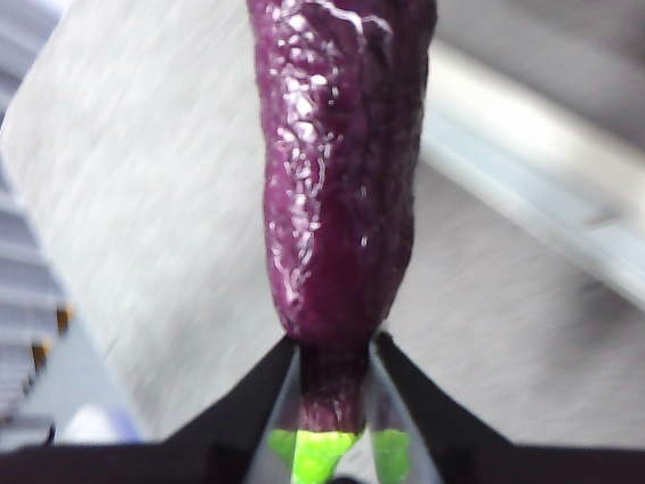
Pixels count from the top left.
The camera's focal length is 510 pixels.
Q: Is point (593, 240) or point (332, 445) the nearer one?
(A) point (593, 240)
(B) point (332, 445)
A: (B)
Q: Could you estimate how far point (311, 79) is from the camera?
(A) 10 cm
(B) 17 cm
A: (A)
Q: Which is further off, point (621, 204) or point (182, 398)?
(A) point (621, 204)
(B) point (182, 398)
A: (B)
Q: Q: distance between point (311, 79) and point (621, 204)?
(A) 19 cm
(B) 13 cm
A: (A)
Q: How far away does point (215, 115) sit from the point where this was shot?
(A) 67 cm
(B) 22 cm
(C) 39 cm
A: (C)
